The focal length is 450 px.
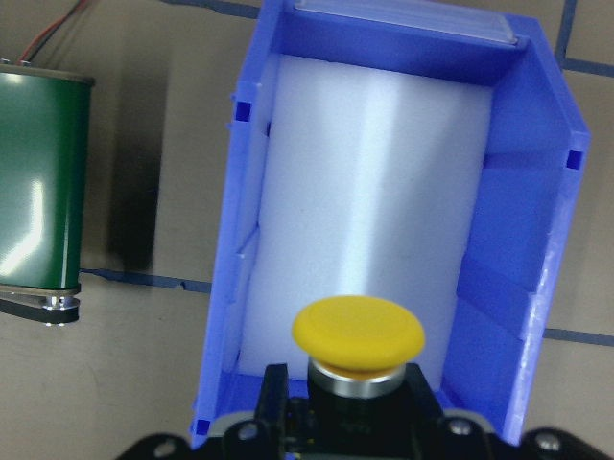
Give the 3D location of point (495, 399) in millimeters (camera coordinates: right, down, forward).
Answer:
(124, 113, 296)

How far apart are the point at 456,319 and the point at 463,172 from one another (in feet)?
0.395

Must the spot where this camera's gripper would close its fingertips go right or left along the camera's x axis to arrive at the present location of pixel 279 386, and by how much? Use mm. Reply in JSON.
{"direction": "left", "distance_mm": 21}

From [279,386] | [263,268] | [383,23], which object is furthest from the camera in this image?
[263,268]

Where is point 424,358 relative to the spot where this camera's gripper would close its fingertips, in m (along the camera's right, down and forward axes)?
(0.086, 0.052, 0.219)

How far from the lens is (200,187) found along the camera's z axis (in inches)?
15.26

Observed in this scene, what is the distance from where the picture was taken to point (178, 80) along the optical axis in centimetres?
37.5

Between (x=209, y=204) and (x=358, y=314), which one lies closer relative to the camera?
(x=358, y=314)

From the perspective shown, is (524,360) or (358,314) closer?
(358,314)

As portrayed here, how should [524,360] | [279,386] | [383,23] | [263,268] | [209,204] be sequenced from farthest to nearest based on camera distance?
[209,204], [263,268], [383,23], [524,360], [279,386]

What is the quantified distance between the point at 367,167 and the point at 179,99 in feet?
0.554

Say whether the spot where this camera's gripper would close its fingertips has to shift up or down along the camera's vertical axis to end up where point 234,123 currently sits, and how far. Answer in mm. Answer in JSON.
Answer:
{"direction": "up", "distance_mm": 116}

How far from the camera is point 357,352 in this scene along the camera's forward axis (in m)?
0.134

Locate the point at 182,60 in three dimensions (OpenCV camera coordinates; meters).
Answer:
(-0.106, -0.142, 0.373)

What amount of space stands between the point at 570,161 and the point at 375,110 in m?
0.148

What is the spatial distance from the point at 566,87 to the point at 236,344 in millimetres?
285

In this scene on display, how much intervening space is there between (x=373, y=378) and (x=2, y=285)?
306mm

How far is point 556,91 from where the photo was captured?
276 millimetres

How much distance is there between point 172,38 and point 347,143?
0.171 m

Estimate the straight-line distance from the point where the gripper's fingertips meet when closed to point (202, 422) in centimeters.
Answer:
15.0

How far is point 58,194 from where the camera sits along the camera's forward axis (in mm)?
316

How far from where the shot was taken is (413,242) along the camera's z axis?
1.197ft

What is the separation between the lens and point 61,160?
314mm

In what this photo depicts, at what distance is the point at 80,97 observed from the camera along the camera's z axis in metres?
0.310

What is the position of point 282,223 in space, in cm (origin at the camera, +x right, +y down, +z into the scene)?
(-2.1, -0.5, 36.0)

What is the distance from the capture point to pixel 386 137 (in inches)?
13.94
